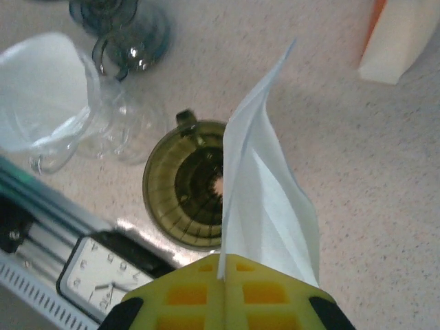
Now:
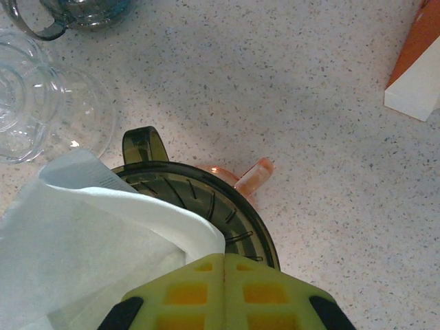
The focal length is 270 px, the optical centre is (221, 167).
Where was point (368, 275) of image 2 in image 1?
[372, 211]
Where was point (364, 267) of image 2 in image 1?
[367, 205]
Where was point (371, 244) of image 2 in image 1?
[370, 186]
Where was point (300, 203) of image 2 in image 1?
[307, 163]
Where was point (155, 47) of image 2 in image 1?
[186, 73]
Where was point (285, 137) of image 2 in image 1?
[287, 117]
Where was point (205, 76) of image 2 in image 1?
[223, 85]
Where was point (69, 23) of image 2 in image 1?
[129, 69]
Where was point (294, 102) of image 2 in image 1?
[290, 90]
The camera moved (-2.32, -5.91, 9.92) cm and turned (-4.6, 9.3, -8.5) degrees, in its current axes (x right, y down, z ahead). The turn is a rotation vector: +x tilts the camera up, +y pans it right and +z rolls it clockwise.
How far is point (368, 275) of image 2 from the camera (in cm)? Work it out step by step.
In image 1: (372, 211)
Lens distortion: small
With the camera's turn undone = (372, 211) rotated by (4.6, -9.3, 8.5) degrees = (312, 204)
Parallax in y = 204 - 275 = -71 px
Pixels from centre = 204 - 167 = 37 px
Depth = (focal length * move down - pixels from centre * move ahead) / parallax = (270 * (-5.91) - 37 * 9.92) / (-71) = (-1595.7 - 367.04) / (-71) = -1962.74 / (-71) = 27.6 cm
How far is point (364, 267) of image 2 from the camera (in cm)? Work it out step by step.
In image 1: (367, 205)
Lens distortion: small
With the camera's turn undone = (367, 205) rotated by (4.6, -9.3, 8.5) degrees = (309, 198)
Parallax in y = 198 - 267 = -69 px
Pixels from centre = 198 - 167 = 31 px
Depth = (focal length * move down - pixels from centre * move ahead) / parallax = (270 * (-5.91) - 31 * 9.92) / (-69) = (-1595.7 - 307.52) / (-69) = -1903.22 / (-69) = 27.6 cm
